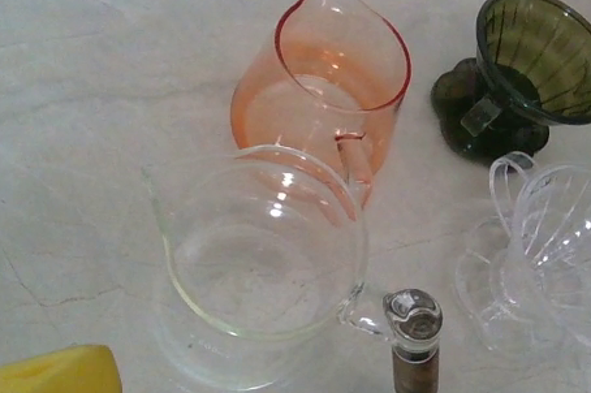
In a mirror-image copy of this picture, where would the wooden-tipped handle at pixel (414, 361) be relative to the dark green dripper at pixel (544, 61): right or left?
=> right
To list the dark green dripper at pixel (544, 61) ahead of the wooden-tipped handle at pixel (414, 361) when naming things across the image from one edge to the other, which edge, right or left, do you begin at?
=> right
